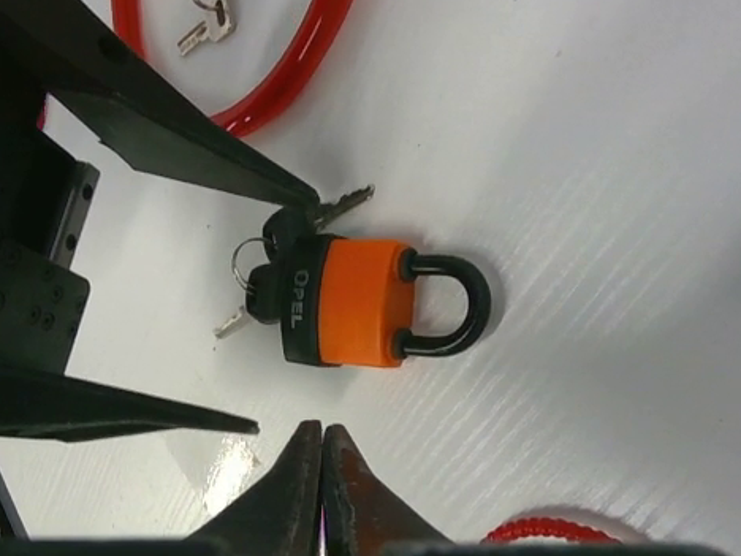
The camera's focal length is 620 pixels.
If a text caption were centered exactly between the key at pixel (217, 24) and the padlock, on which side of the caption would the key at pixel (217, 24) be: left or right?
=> left
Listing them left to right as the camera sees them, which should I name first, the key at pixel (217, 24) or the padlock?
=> the key
